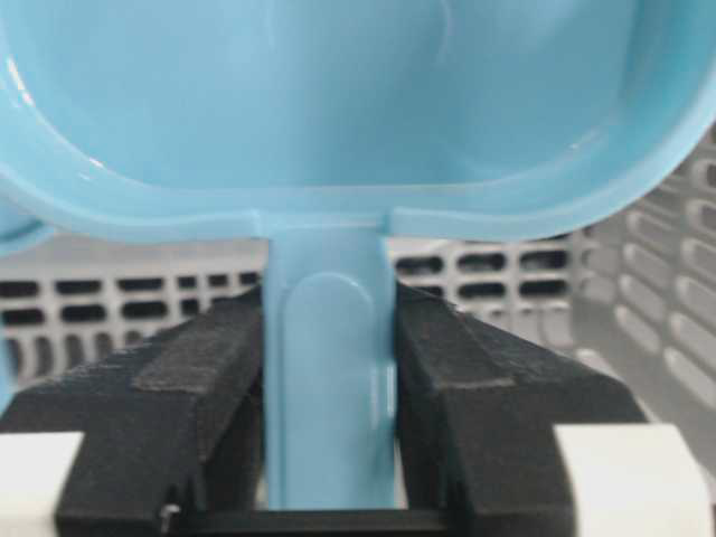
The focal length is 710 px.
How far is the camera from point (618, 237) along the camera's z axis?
0.978ft

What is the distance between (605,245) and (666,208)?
0.147ft

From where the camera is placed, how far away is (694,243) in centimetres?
24.8

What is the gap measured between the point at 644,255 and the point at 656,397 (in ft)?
0.181

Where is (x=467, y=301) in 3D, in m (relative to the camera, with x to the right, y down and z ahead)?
(0.055, 0.017, 0.320)

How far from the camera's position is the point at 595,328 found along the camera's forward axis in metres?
0.312

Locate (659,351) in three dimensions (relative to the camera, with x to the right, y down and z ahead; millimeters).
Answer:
(119, 34, 270)

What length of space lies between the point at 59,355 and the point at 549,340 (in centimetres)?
21.5

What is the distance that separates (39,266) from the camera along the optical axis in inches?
11.57

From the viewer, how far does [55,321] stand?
30.2 centimetres

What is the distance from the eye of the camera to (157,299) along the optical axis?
0.302 meters

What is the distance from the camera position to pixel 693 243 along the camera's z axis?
249 millimetres

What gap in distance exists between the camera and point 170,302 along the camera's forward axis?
303mm

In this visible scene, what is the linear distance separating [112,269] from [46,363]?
0.051 meters
